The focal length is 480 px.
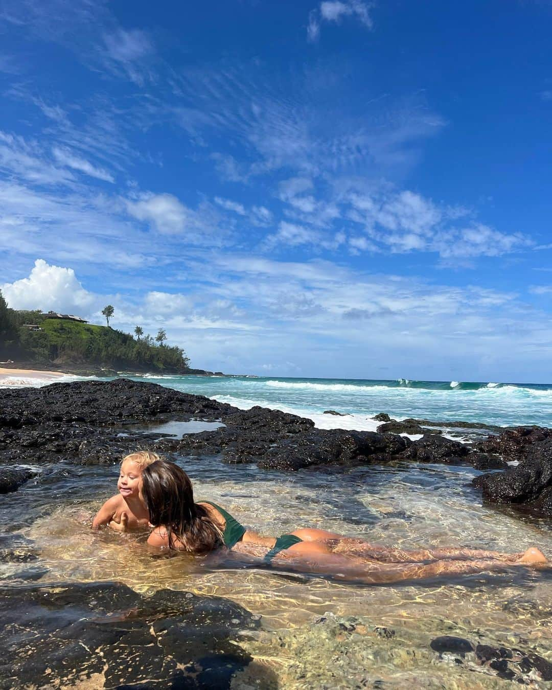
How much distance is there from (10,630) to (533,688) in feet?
10.1

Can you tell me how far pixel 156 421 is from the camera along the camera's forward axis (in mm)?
17734

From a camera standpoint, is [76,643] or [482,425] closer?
[76,643]

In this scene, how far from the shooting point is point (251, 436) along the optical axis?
1329 cm

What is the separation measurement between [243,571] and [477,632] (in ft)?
6.39

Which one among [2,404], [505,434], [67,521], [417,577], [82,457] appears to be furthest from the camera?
[2,404]

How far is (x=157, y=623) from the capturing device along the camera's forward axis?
3162mm

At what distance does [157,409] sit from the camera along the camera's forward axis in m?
20.0

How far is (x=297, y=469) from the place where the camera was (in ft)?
32.9

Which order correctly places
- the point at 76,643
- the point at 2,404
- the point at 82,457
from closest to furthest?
1. the point at 76,643
2. the point at 82,457
3. the point at 2,404

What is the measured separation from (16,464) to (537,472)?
944cm

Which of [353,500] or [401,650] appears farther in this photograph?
[353,500]

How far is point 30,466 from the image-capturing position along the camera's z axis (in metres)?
9.05

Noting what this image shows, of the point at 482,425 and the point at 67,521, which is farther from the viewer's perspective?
the point at 482,425

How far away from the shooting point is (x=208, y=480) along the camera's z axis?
8656mm

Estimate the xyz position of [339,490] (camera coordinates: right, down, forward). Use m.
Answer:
(1.11, 2.54, 8.32)

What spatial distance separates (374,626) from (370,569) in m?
1.13

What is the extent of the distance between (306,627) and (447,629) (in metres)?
0.95

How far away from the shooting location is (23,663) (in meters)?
2.64

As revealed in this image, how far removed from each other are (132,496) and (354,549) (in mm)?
2298

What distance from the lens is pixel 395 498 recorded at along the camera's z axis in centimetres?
787

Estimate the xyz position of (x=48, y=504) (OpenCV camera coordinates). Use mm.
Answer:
(-3052, 2139, 6418)

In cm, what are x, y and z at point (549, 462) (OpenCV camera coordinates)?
(461, 199, 806)
